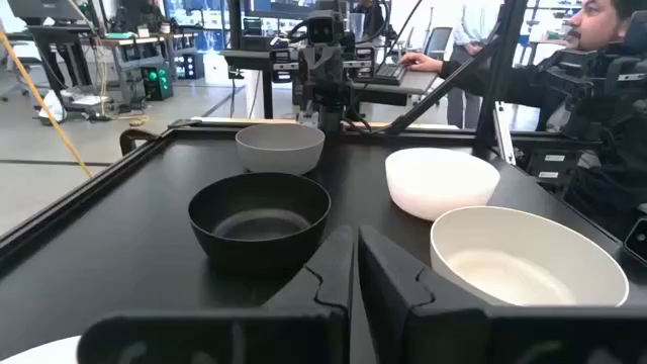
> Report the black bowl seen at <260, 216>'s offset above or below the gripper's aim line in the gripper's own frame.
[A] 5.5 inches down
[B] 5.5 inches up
[A] 5.5 inches down
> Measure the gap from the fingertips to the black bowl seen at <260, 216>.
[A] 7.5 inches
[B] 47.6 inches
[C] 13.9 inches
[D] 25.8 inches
[C] 13.9 inches
